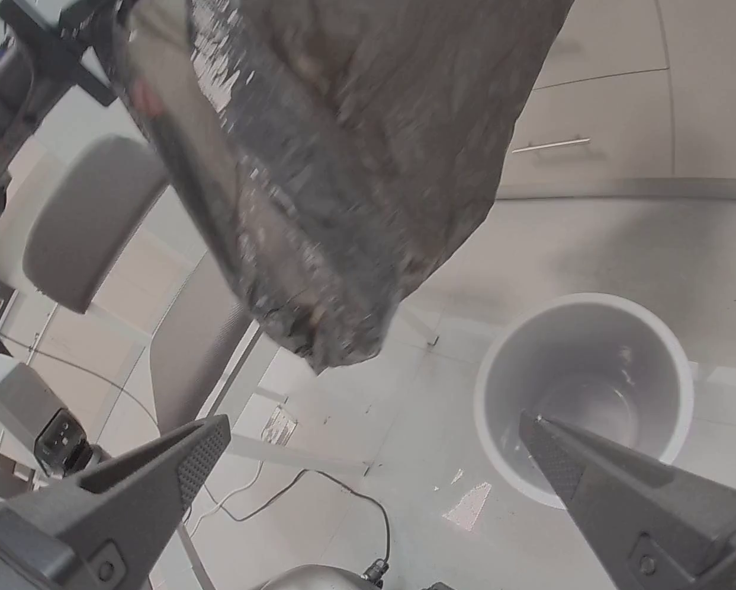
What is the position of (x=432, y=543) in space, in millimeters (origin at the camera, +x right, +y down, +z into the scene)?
(116, 454, 472)

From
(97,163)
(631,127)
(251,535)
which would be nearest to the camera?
(631,127)

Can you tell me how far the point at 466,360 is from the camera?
64.1 cm

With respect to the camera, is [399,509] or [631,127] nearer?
[631,127]

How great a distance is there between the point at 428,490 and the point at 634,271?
0.585 meters

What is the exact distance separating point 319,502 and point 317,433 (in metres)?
0.175

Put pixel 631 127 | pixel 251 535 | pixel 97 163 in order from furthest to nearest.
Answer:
pixel 251 535 → pixel 97 163 → pixel 631 127

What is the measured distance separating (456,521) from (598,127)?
73.9cm

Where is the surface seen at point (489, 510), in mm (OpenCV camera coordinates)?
(207, 374, 454)

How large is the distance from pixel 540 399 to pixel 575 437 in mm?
498

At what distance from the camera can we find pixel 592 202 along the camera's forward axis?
61.5 centimetres

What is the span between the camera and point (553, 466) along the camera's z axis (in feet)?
0.252

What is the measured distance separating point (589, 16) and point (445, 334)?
25.99 inches

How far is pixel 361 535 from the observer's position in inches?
21.79

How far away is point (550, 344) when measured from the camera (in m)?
0.392

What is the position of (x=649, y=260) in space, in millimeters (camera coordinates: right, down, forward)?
(560, -56, 476)

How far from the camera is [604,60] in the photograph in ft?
1.011

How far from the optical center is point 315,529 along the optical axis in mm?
615

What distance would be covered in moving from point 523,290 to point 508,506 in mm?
431

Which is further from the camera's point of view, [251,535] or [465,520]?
[251,535]

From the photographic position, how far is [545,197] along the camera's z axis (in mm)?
708

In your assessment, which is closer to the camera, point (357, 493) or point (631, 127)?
point (631, 127)

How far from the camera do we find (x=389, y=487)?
58.2 centimetres
